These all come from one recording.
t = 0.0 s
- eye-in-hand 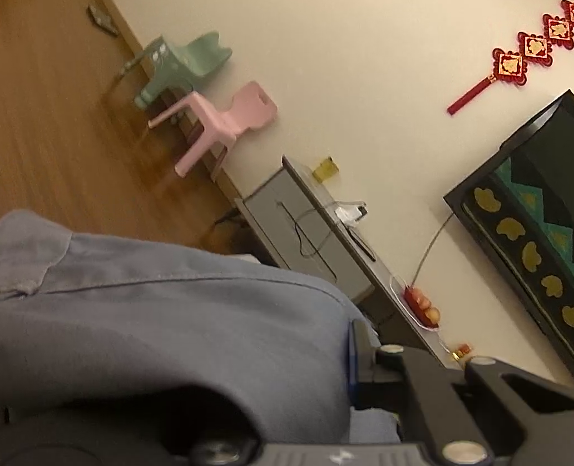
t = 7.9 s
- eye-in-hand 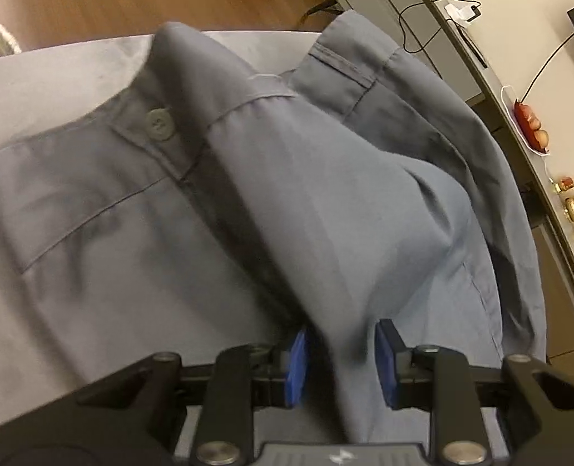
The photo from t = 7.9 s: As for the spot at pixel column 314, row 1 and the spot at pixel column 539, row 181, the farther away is the spot at pixel column 314, row 1.
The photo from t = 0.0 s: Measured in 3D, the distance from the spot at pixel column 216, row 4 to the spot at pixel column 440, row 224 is 1.88 metres.
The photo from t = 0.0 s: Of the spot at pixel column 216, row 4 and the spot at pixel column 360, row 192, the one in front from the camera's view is the spot at pixel column 360, row 192.
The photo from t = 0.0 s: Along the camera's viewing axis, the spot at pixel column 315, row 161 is 2.06 metres out.
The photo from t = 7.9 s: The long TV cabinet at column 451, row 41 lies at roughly 1.20 metres from the camera.
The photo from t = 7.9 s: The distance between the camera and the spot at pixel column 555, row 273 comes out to 1.28 metres.
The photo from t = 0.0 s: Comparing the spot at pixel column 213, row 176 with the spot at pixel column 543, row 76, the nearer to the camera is the spot at pixel column 543, row 76.
